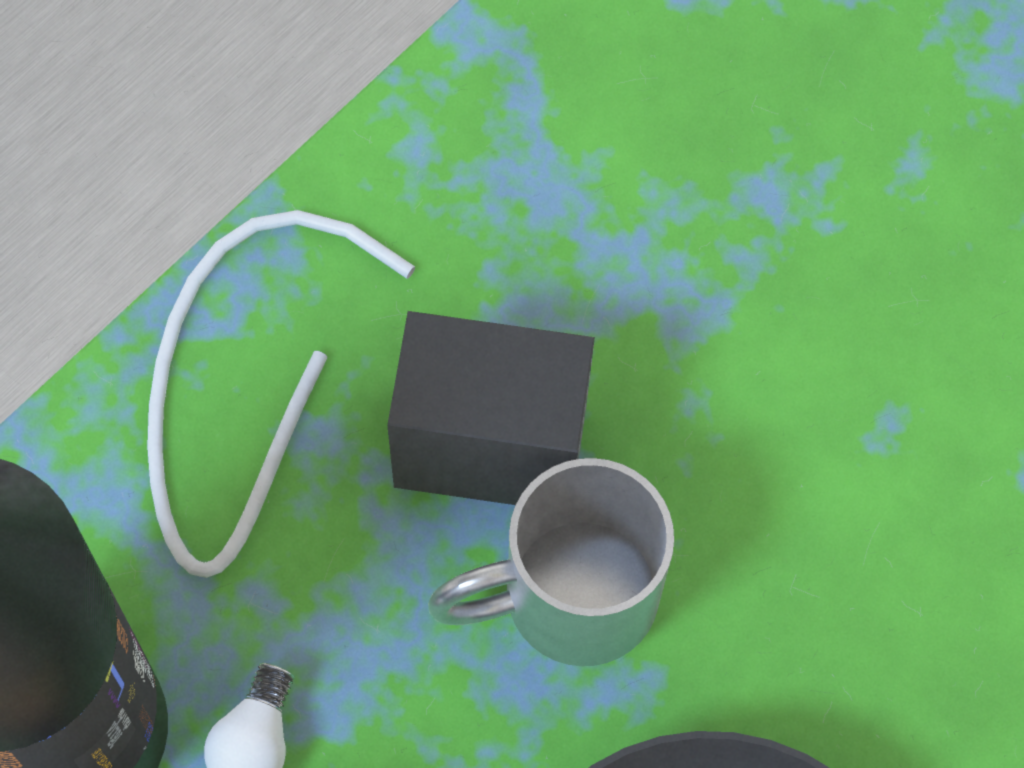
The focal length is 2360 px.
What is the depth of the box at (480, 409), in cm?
99.0
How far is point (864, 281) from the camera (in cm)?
109.7
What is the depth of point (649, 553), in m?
1.028
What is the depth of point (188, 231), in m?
2.016
